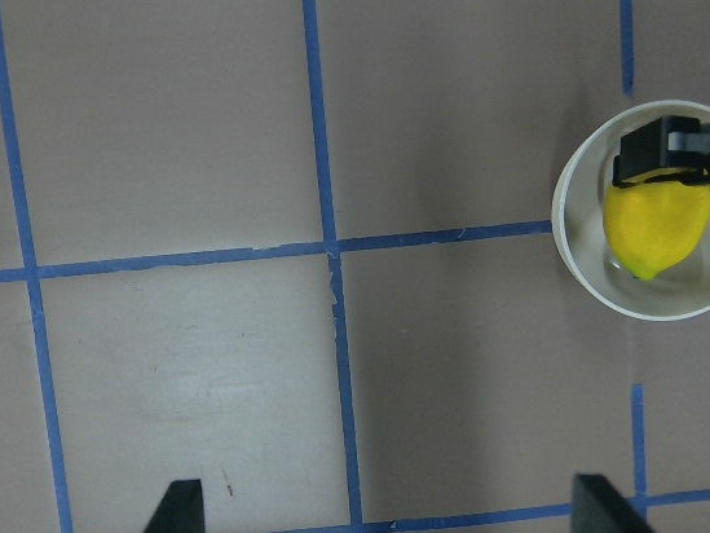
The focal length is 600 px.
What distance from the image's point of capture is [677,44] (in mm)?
477

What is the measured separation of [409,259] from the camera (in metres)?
0.48

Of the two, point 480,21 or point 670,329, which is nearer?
point 480,21

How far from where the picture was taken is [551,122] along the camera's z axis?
1.569 feet

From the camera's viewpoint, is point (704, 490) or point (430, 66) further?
point (704, 490)

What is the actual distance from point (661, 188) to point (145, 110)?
382 mm

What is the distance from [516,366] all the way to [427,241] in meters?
0.13

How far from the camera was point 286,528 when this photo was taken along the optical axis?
50.0 centimetres

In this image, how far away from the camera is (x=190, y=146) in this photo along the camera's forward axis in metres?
0.47

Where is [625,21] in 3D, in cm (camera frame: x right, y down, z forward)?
(21.0, -19.0, 47.4)

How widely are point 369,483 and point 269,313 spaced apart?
0.542 feet

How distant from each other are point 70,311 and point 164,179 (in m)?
0.13

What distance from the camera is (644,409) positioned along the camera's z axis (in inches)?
19.90

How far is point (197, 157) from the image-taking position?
0.47 metres

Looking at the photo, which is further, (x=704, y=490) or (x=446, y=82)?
(x=704, y=490)

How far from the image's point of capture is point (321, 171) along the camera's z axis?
1.552 ft

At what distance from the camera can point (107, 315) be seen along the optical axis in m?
0.47

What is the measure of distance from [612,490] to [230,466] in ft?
1.34

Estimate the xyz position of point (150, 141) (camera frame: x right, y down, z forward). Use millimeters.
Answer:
(-159, -97, 464)

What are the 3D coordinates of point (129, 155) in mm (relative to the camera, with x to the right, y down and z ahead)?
(-175, -86, 464)

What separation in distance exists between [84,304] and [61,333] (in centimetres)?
3.0
